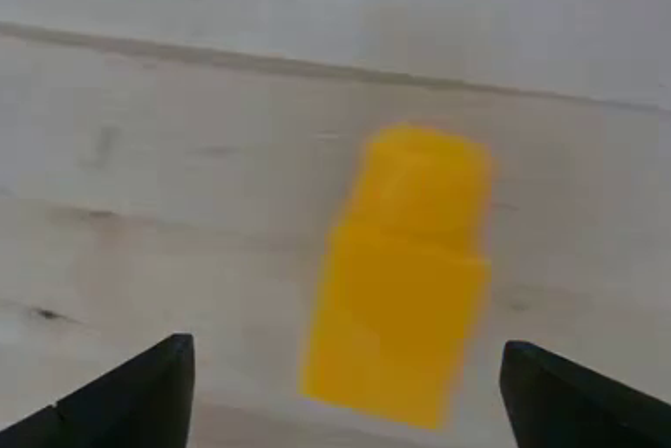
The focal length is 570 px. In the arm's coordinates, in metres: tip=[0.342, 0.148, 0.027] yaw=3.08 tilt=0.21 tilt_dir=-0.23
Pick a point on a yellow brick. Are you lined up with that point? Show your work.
Yellow brick: pixel (401, 276)
Spot straight below the gripper: (355, 345)
Offset right in the image ≈ 0.008 m
Offset up in the image ≈ 0.016 m
Image right, in the arm's axes = (cos(yaw), sin(yaw)) = (cos(3.08), sin(3.08)) = (-0.998, 0.062)
Image up, in the arm's axes = (-sin(yaw), cos(yaw)) = (-0.062, -0.998)
Move = offset right × image right + offset up × image up = 0.008 × (-0.998, 0.062) + 0.016 × (-0.062, -0.998) = (-0.009, -0.015) m
New position = tip + move = (0.342, 0.148) + (-0.009, -0.015) = (0.333, 0.133) m
Length of the move = √((-0.009)² + (-0.015)²) = 0.017 m
Lined up (within 0.02 m)? 0.017 < 0.02, so yes
